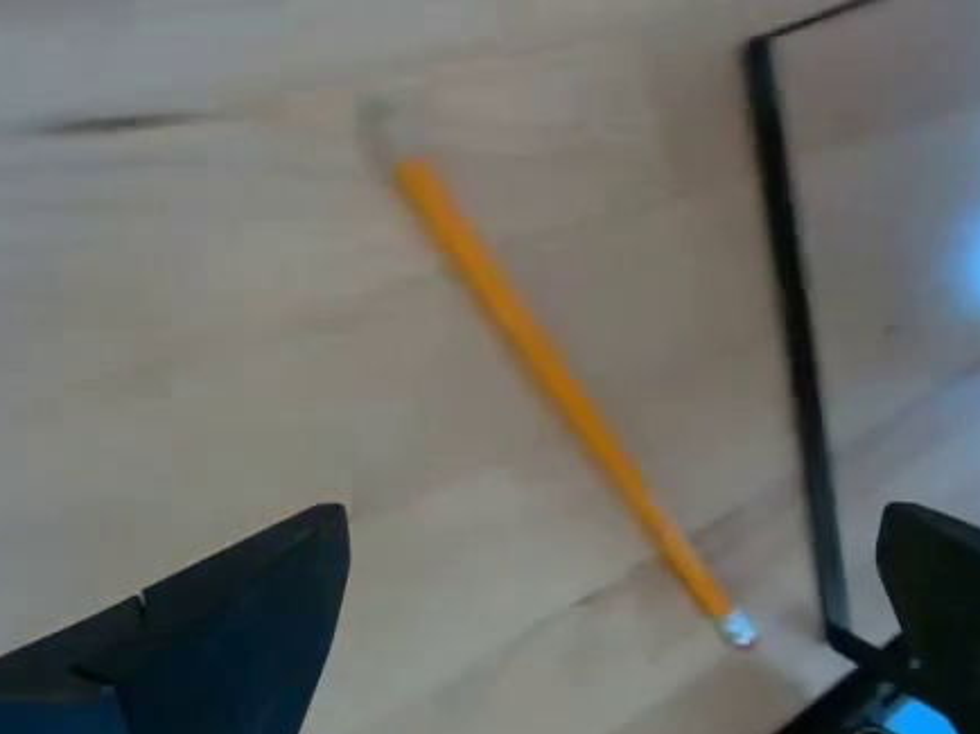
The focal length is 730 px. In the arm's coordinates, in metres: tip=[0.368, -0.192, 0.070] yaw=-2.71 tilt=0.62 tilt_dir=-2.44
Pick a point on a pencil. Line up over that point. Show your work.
Pencil: pixel (421, 181)
Spot straight below the gripper: (403, 448)
Error right in the image: about 0.006 m
Error up in the image: about 0.060 m
Image right, in the arm's axes = (cos(yaw), sin(yaw)) = (cos(-2.71), sin(-2.71)) = (-0.908, -0.418)
Image up, in the arm's axes = (-sin(yaw), cos(yaw)) = (0.418, -0.908)
Move = error right * image right + error up * image up = 0.006 * (-0.908, -0.418) + 0.060 * (0.418, -0.908) = (0.020, -0.057) m
Target = tip + move = (0.368, -0.192) + (0.020, -0.057) = (0.388, -0.249) m
Length of the move = sqrt(0.020^2 + (-0.057)^2) = 0.060 m
Already lined up (within 0.02 m)? 0.060 >= 0.02, so no
